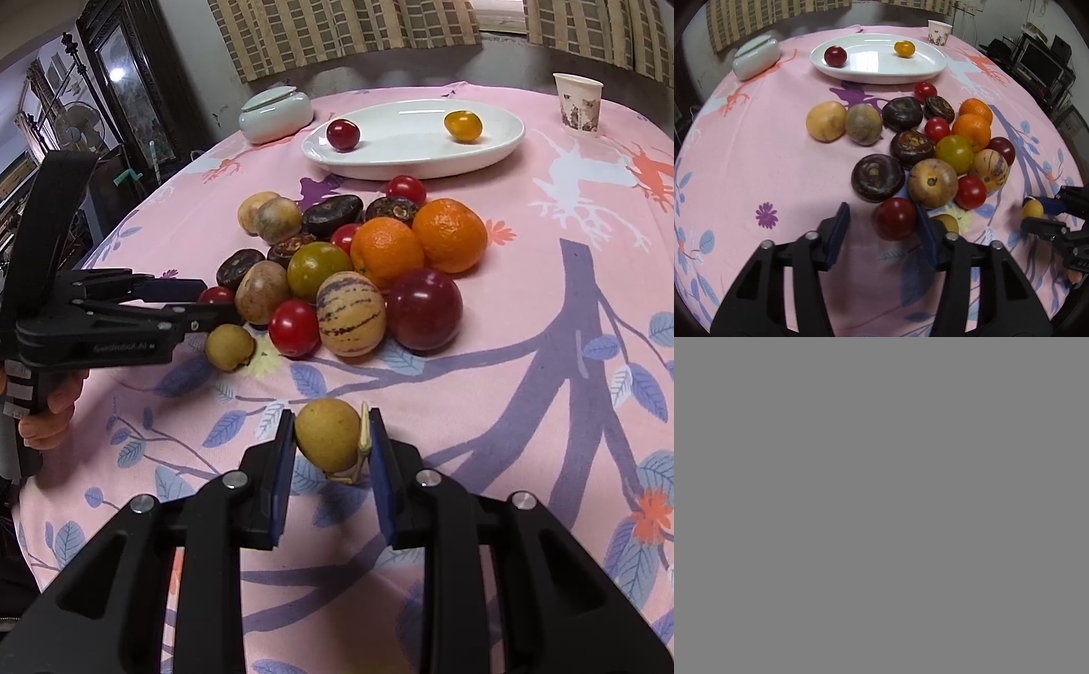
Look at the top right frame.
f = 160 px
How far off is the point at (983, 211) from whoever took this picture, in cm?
Approximately 13.0 cm

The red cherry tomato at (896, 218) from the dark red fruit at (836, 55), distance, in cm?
Approximately 25.6 cm

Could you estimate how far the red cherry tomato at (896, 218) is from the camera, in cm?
Approximately 10.4 cm

